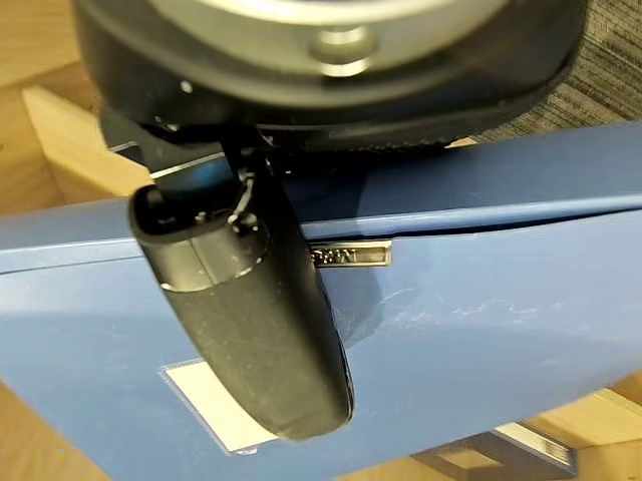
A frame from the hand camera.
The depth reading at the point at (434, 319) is 12 centimetres.
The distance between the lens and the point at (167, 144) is 6 centimetres.
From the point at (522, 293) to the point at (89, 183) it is 45 centimetres.
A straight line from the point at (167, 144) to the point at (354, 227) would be 5 centimetres long.
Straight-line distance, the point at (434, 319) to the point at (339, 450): 11 centimetres.
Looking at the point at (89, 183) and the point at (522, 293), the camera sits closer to the point at (522, 293).
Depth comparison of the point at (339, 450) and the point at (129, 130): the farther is the point at (339, 450).
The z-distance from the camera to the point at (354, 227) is 9 centimetres.
